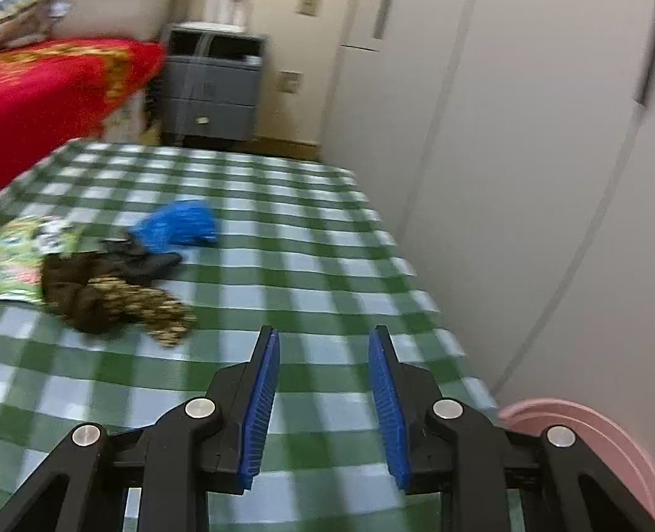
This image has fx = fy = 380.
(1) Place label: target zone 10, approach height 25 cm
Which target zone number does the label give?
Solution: The label gives target zone 10.
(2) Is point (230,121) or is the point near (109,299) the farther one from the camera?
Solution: point (230,121)
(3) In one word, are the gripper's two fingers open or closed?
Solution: Open
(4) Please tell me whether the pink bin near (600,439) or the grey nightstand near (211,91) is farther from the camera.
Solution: the grey nightstand
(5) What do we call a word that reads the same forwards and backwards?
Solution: A palindrome
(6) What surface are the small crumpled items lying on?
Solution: They are lying on a green and white checked cloth.
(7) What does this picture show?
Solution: A two-fingered black gripper reaches over a green and white checked tablecloth holding a few crumpled items, with pale cupboards to the right and a red-covered bed behind.
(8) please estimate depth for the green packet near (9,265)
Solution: ~9.8 inches
